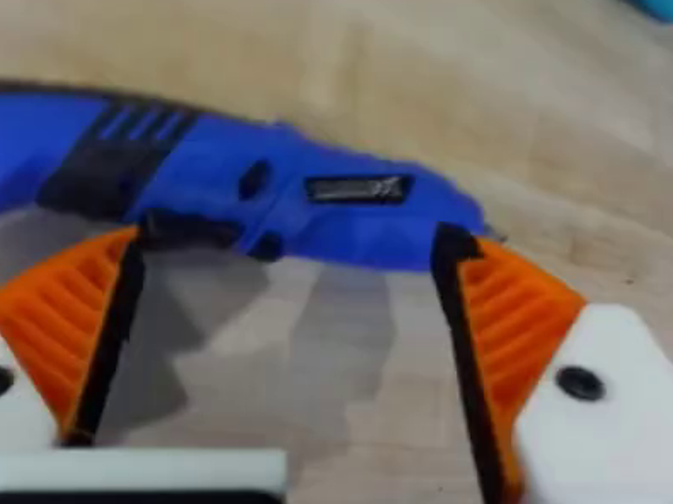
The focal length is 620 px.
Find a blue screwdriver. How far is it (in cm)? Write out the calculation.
Pixel: (207, 193)
Opposite edges: (216, 239), (233, 118)
Size in pixels = √((233 − 216)² + (239 − 118)²) = 122 px
Actual size ≈ 4.1 cm
Distance from the camera = focal length × actual size / size in pixels = 620 × 4.1 / 122 = 20.8 cm
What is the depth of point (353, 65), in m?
0.279
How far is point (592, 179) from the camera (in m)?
0.356
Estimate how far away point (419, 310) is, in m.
0.293
